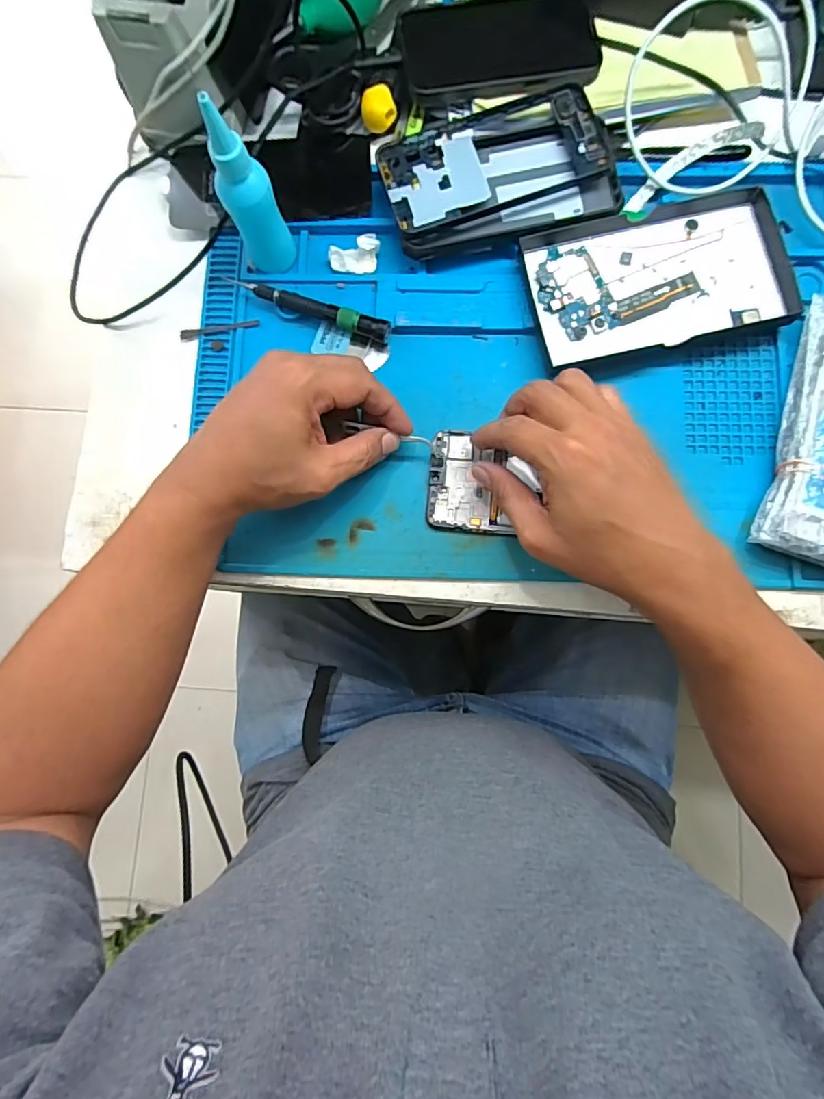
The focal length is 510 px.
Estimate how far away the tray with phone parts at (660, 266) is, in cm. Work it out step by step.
Edge pixels: (534, 305), (786, 252)
Physical size parallel to the image plane ≈ 18.5 cm
Size in pixels = √((786 - 534)² + (305 - 252)²) = 258 px
Depth = focal length × physical size / size in pixels = 510 × 18.5 / 258 = 36.6 cm
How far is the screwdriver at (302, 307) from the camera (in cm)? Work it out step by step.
Edge pixels: (225, 281), (390, 332)
Physical size parallel to the image plane ≈ 12.9 cm
Size in pixels = √((390 - 225)² + (332 - 281)²) = 173 px
Depth = focal length × physical size / size in pixels = 510 × 12.9 / 173 = 38.0 cm
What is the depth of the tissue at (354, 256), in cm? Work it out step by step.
Edge pixels: (327, 253), (378, 253)
Physical size parallel to the image plane ≈ 3.9 cm
Size in pixels = 378 - 327 = 51 px
Depth = focal length × physical size / size in pixels = 510 × 3.9 / 51 = 39.0 cm
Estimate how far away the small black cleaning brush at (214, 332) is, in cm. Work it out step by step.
Edge pixels: (179, 336), (260, 324)
Physical size parallel to the image plane ≈ 6.3 cm
Size in pixels = √((260 - 179)² + (336 - 324)²) = 82 px
Depth = focal length × physical size / size in pixels = 510 × 6.3 / 82 = 39.2 cm
